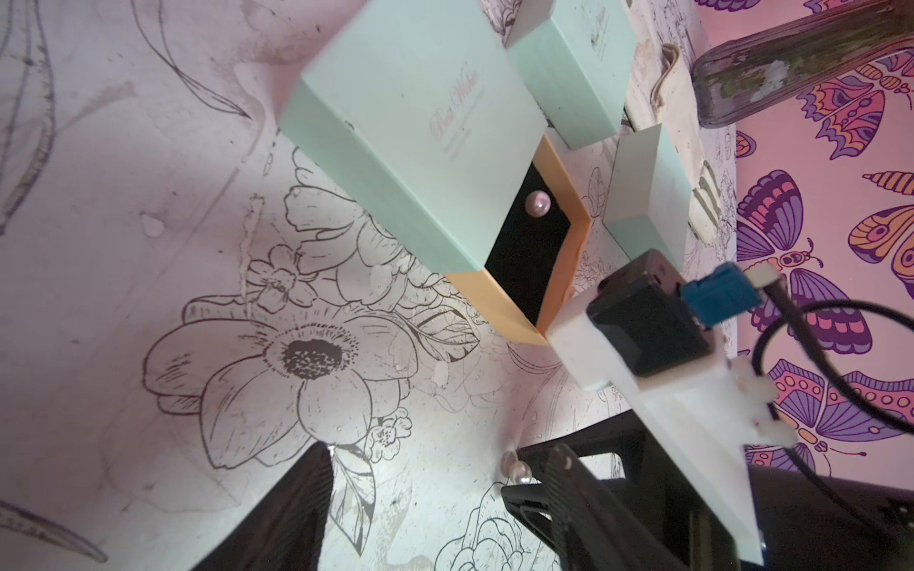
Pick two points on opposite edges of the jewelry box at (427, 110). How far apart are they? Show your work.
Actual size ≈ 16.5 cm
Edges: (341, 30), (580, 254)
Size in the image = √((580 − 341)² + (254 − 30)²) = 328 px
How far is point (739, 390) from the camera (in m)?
0.110
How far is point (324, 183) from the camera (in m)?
0.134
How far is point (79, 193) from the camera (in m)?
0.092
